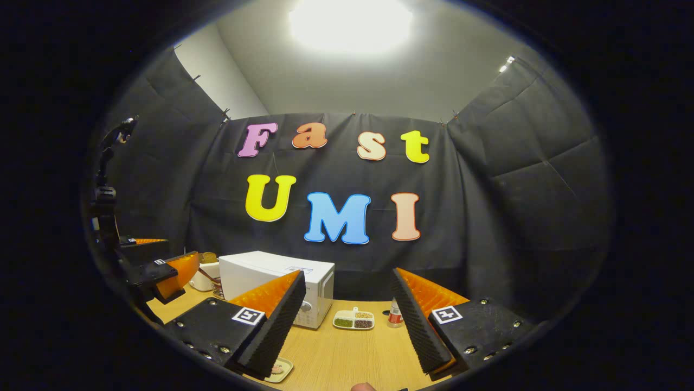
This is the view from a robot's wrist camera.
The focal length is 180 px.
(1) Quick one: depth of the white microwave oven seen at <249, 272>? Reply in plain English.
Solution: In this image, the depth of the white microwave oven seen at <249, 272> is roughly 44.2 centimetres.
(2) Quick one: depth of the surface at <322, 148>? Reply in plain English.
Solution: In this image, the depth of the surface at <322, 148> is roughly 104.8 centimetres.
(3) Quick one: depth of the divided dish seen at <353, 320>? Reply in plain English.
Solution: In this image, the depth of the divided dish seen at <353, 320> is roughly 48.7 centimetres.
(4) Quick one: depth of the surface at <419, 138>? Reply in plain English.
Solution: In this image, the depth of the surface at <419, 138> is roughly 104.6 centimetres.
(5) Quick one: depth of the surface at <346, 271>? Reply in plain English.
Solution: In this image, the depth of the surface at <346, 271> is roughly 83.9 centimetres.
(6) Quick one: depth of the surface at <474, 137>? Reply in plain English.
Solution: In this image, the depth of the surface at <474, 137> is roughly 76.4 centimetres.
